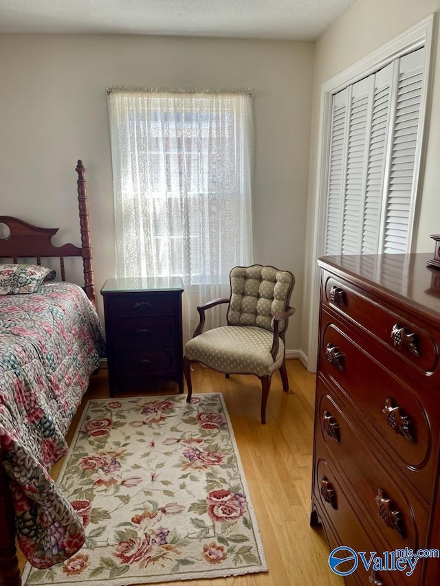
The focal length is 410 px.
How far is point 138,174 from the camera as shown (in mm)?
3057

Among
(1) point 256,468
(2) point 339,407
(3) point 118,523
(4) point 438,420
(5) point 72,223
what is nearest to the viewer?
(4) point 438,420

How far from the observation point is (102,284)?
10.8ft

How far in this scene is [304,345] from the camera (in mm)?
3480

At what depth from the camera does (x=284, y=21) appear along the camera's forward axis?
2.69 metres

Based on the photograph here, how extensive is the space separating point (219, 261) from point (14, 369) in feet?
6.28

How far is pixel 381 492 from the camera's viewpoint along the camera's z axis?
3.59ft

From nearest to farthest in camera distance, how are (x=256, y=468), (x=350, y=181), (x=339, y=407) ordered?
(x=339, y=407)
(x=256, y=468)
(x=350, y=181)

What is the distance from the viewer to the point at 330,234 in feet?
9.89

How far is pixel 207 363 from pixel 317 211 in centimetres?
143

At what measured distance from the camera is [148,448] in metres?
2.31

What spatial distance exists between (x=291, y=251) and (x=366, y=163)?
3.70ft

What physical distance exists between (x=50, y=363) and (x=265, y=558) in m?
1.33

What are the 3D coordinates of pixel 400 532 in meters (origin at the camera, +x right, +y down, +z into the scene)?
(0.44, 0.59, 1.00)

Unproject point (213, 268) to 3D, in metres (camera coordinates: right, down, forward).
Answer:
(-0.05, -0.19, 3.28)

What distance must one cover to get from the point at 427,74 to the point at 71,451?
257 centimetres

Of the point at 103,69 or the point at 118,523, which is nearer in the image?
the point at 118,523

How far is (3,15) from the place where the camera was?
8.36 ft

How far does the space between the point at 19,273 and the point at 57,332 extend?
785 mm

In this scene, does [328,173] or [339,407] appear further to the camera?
[328,173]

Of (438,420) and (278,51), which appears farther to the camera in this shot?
(278,51)

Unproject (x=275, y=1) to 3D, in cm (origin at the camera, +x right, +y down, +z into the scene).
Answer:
(32, -171, 238)

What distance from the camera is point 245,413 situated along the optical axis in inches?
106
